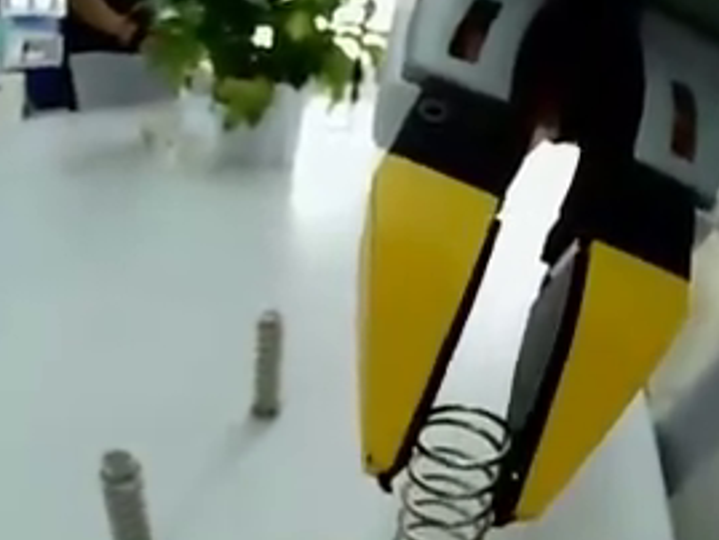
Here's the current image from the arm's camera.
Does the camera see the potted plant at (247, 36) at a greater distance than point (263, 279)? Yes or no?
Yes.
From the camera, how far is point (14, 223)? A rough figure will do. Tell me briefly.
Somewhere near 51 cm.
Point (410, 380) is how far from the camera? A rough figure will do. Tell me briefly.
8 cm.
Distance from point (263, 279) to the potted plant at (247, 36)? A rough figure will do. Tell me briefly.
They're about 47 cm apart.
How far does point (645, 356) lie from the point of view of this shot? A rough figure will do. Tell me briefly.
Point (645, 356) sits about 8 cm away.
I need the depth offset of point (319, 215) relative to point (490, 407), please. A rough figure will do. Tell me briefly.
That's about 32 cm.
